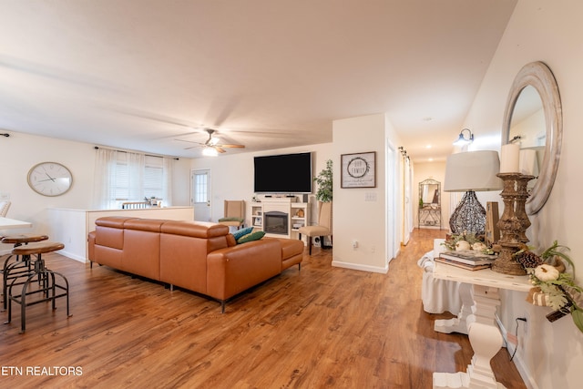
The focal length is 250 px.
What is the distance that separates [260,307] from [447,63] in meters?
3.04

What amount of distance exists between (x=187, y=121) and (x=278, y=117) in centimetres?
156

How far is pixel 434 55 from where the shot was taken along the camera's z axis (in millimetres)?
2215

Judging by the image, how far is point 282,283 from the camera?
3301 mm

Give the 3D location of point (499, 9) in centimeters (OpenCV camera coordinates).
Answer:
(141, -125, 167)

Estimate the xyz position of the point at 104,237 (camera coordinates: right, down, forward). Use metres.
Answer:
(-2.74, 0.63, 3.62)

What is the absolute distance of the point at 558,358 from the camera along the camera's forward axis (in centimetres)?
118

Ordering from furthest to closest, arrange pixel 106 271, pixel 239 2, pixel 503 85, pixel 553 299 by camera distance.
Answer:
pixel 106 271 > pixel 503 85 > pixel 239 2 > pixel 553 299

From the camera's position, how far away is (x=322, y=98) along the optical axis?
3.23m

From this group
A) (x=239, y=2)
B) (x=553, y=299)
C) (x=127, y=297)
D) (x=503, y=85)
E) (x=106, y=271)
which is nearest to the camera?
(x=553, y=299)

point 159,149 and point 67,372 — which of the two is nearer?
point 67,372

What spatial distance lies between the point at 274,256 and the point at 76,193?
548 cm

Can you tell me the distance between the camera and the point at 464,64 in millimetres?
2365

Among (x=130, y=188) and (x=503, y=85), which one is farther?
(x=130, y=188)

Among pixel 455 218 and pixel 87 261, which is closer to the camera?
pixel 455 218

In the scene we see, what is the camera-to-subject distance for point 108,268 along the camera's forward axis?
3.89 meters

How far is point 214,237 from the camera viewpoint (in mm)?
2574

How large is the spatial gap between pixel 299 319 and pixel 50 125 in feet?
17.7

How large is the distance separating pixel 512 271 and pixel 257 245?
7.42 feet

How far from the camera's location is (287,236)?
615 cm

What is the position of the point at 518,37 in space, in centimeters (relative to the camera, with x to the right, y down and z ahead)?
(152, -105, 166)

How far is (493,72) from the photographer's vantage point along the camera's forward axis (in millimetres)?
2275

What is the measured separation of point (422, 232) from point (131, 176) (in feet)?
28.7
